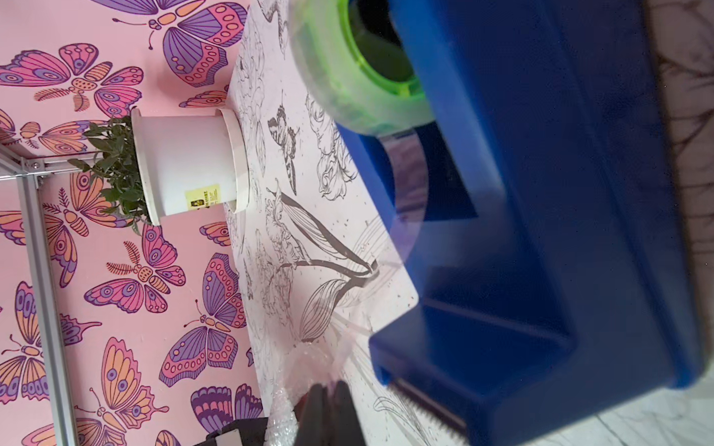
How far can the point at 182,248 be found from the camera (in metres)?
0.806

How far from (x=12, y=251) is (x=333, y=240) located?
2.636 feet

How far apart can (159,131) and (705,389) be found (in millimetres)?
537

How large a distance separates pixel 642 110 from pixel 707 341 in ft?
0.184

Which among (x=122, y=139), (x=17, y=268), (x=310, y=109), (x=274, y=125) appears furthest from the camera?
(x=17, y=268)

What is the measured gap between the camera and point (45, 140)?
0.612 meters

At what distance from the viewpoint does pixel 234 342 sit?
2.751ft

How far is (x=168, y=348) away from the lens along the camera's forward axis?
0.772 m

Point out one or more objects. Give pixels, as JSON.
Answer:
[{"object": "roll", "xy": [322, 45]}, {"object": "blue tape dispenser", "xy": [533, 227]}]

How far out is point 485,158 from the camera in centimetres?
6.8

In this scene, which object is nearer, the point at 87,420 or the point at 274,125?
the point at 274,125

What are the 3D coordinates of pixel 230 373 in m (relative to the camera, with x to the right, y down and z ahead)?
(-0.316, 0.345, 0.824)

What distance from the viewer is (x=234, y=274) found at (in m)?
0.859

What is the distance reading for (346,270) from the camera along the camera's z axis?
10.46 inches

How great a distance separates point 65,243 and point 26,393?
0.288m

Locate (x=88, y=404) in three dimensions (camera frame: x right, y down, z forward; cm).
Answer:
(-57.8, 36.4, 69.3)

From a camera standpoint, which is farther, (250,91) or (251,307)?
(251,307)

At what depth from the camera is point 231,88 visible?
0.509 metres
